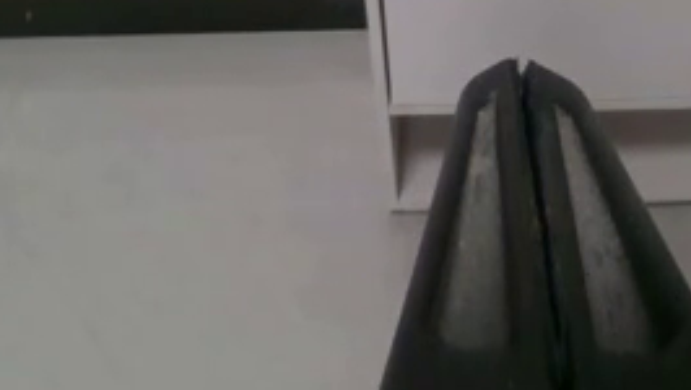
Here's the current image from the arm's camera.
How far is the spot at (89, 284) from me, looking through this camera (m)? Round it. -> about 0.63m
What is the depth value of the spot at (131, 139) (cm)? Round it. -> about 70cm
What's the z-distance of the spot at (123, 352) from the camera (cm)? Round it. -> about 59cm
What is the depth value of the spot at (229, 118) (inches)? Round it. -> about 28in
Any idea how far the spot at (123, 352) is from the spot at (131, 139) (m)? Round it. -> about 0.18m
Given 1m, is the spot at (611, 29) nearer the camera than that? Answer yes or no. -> yes
